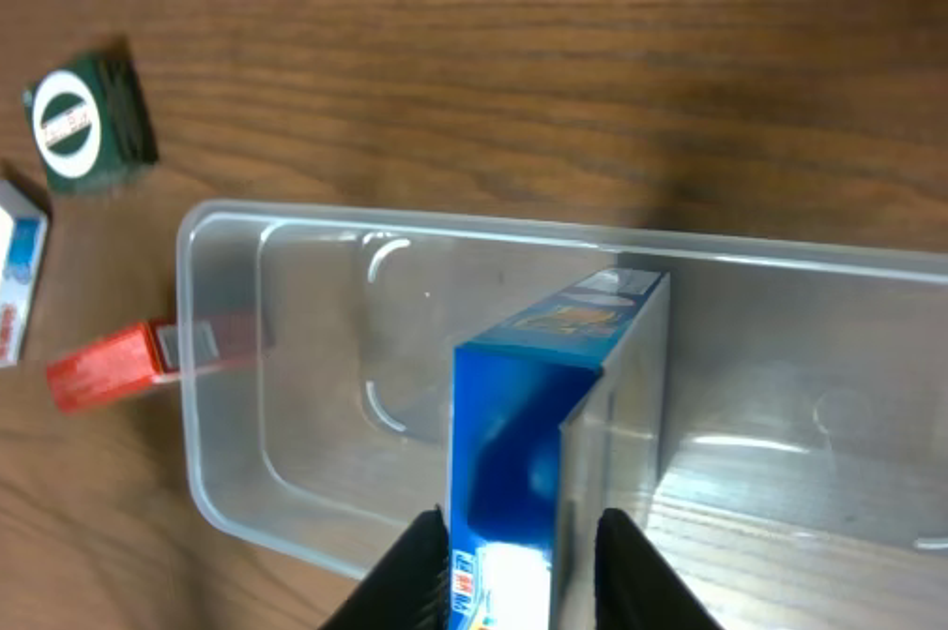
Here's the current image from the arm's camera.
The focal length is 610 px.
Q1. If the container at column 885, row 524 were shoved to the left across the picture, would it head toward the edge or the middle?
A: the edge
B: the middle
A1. B

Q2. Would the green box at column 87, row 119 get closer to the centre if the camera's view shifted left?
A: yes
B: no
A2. A

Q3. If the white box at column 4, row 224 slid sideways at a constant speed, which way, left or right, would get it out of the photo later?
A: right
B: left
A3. A

